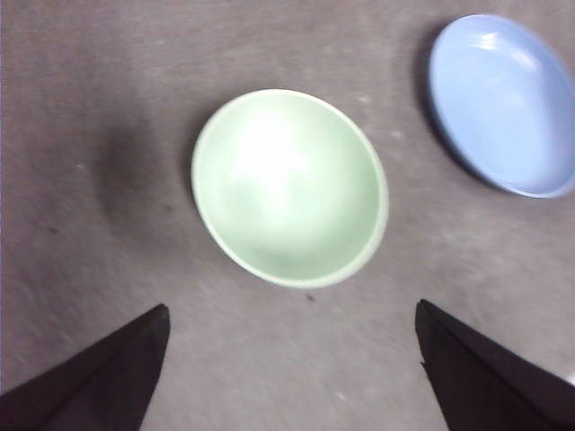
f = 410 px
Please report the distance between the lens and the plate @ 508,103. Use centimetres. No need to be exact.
Approx. 44 centimetres
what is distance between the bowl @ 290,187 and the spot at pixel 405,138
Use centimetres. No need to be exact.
Approx. 13 centimetres
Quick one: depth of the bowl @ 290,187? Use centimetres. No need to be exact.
Approx. 33 centimetres
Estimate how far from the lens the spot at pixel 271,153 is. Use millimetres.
Approx. 322 millimetres
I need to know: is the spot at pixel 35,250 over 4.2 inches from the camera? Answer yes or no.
Yes
